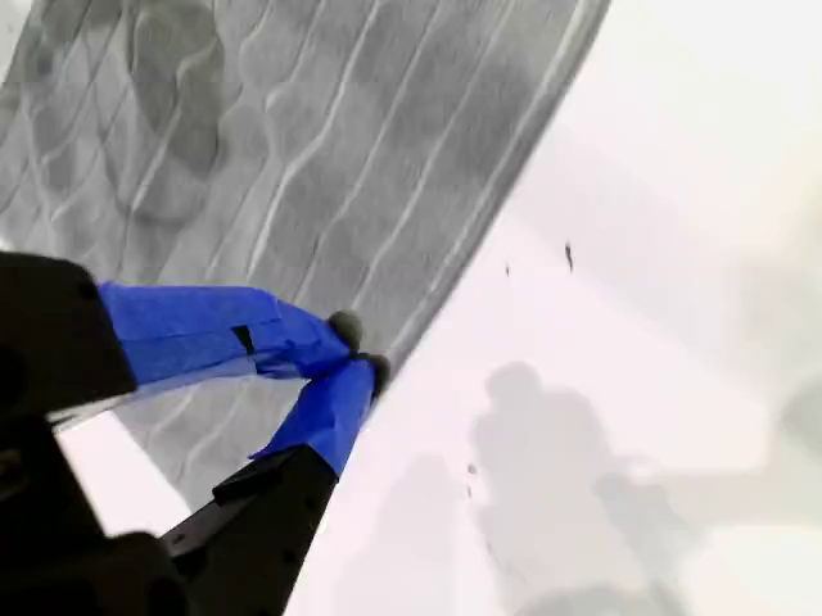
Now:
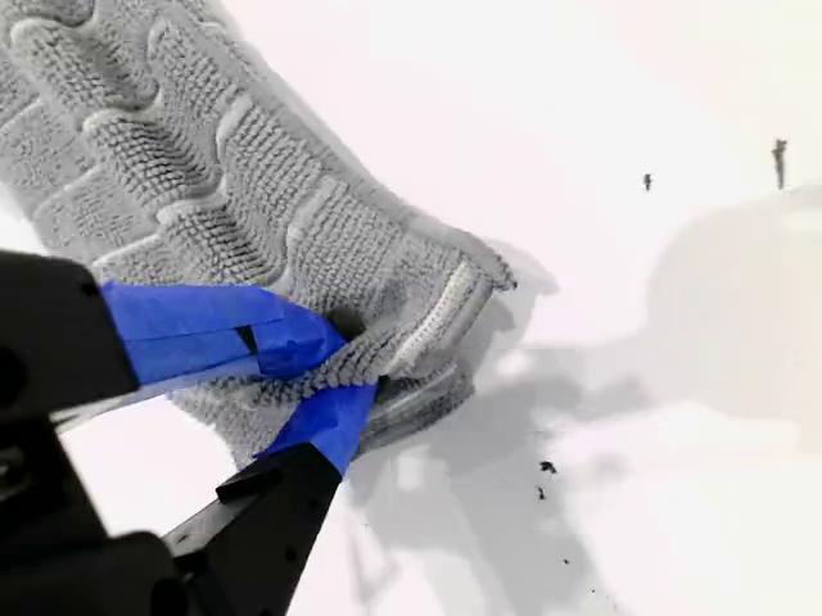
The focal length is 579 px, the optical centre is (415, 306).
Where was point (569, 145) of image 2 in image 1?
[503, 310]
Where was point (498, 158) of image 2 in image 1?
[465, 317]
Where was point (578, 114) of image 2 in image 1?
[507, 293]
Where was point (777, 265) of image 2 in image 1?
[629, 383]
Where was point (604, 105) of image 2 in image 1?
[520, 288]
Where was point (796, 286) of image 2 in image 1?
[643, 398]
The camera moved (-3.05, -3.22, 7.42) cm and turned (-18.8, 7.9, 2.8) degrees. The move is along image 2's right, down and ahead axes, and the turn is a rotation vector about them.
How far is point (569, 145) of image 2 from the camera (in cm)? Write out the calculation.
Same point in image 1: (503, 310)
Lens distortion: small
With the camera's turn undone = (503, 310) rotated by (18.8, -7.9, -2.8) degrees = (420, 112)
Disparity in x = 420 - 569 = -149 px
Pixels from centre = 420 - 415 = 5 px
Depth = (focal length · move right - pixels from centre · move ahead) / disparity = (579 · (-3.05) - 5 · 7.42) / (-149) = (-1765.95 - 37.1) / (-149) = -1803.05 / (-149) = 12.1 cm
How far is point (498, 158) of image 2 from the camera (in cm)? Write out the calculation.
Same point in image 1: (465, 317)
Lens distortion: small
With the camera's turn undone = (465, 317) rotated by (18.8, -7.9, -2.8) degrees = (380, 120)
Disparity in x = 380 - 498 = -118 px
Pixels from centre = 380 - 415 = -35 px
Depth = (focal length · move right - pixels from centre · move ahead) / disparity = (579 · (-3.05) - (-35) · 7.42) / (-118) = (-1765.95 - (-259.7)) / (-118) = -1506.25 / (-118) = 12.8 cm
